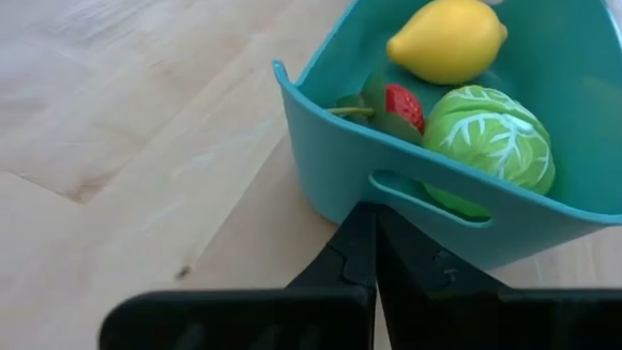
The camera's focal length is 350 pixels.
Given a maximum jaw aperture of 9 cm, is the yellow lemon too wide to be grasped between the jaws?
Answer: No
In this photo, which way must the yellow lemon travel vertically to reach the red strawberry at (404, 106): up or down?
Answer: Down
